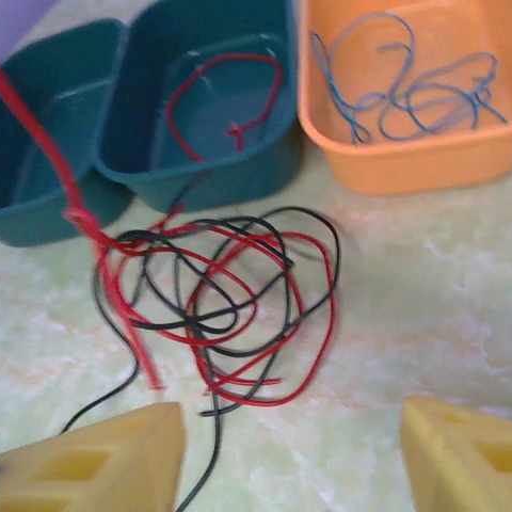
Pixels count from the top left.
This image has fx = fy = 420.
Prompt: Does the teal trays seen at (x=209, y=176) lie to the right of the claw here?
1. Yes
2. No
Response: 2. No

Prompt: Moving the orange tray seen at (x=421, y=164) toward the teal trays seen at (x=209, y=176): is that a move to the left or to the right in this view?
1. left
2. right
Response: 1. left

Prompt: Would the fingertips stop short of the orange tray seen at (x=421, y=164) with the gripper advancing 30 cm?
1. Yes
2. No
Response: 2. No

